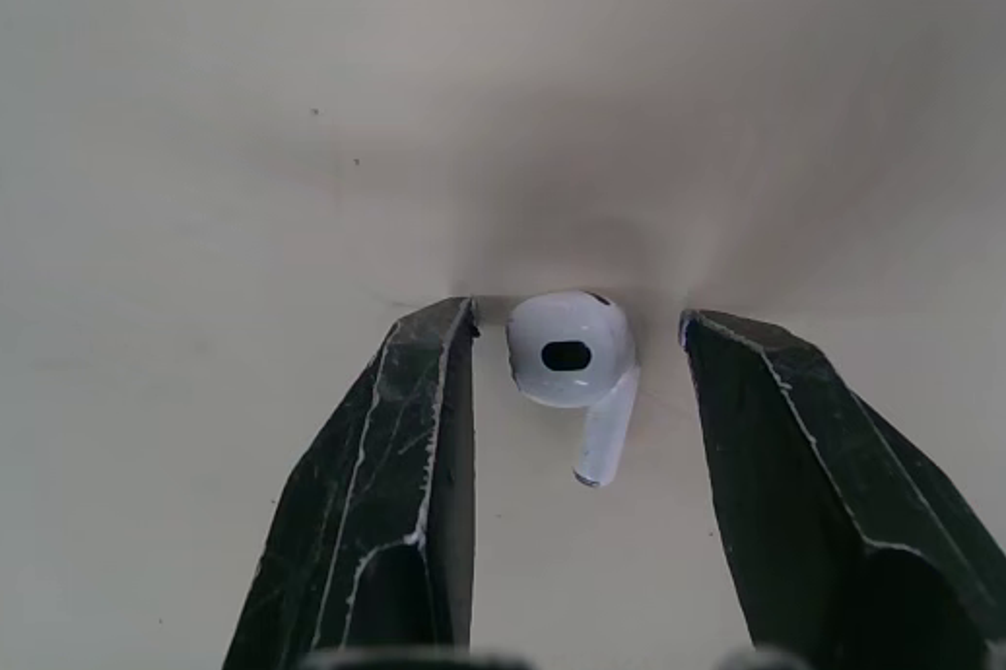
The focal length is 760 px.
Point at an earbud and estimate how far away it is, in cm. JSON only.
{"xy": [568, 336], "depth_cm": 10.2}
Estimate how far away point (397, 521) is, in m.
0.061
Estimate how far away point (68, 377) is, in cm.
11.2
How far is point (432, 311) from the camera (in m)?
0.085
